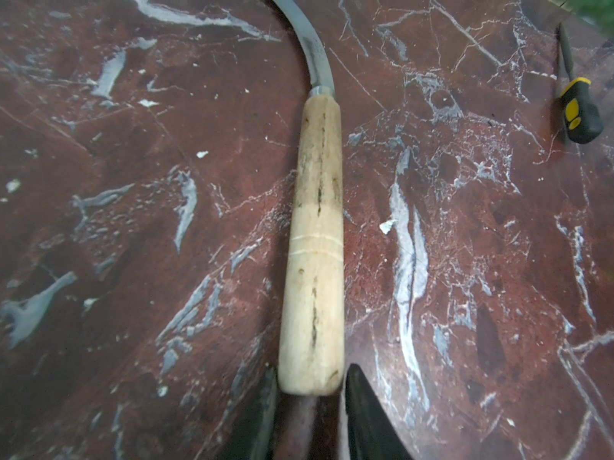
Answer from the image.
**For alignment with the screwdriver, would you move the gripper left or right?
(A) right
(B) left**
A

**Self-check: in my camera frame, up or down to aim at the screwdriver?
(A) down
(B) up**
B

